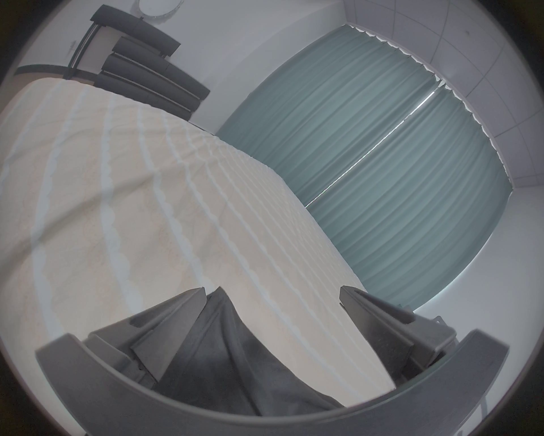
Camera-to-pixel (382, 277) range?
about 121 cm
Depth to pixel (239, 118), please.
about 176 cm
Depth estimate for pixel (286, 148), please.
about 154 cm
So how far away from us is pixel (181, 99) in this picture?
about 121 cm
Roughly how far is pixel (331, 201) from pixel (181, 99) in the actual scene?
about 199 cm
